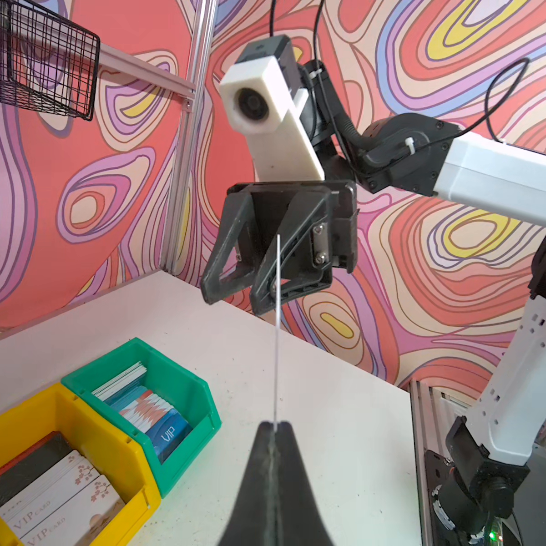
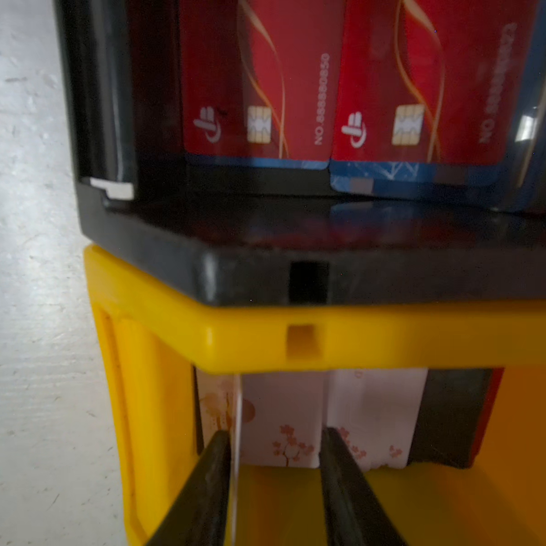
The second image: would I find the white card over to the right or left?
right
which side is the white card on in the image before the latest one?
left
